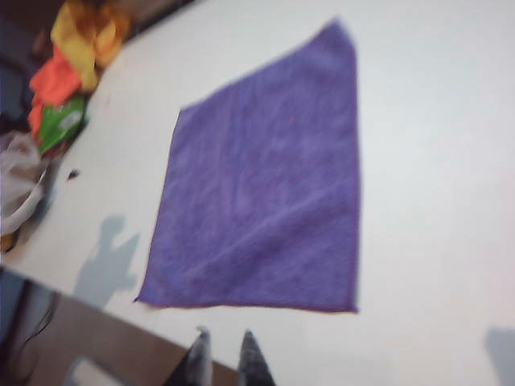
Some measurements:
[request] How far is the cloth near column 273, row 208 beyond where the jaws currently end, along the gripper axis?
[reply] 23.5 centimetres
[request] how far left-right is the cloth relative to the hand
[reply] 1.6 centimetres to the right
